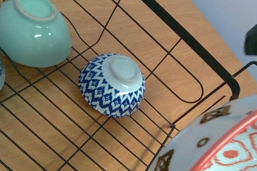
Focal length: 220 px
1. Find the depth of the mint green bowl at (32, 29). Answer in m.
Roughly 0.303 meters from the viewpoint.
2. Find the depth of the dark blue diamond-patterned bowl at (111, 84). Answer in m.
Roughly 0.331 meters from the viewpoint.
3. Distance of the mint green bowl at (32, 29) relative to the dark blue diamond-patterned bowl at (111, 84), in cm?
I'd say 13.2 centimeters.
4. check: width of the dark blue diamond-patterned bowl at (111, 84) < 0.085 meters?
no
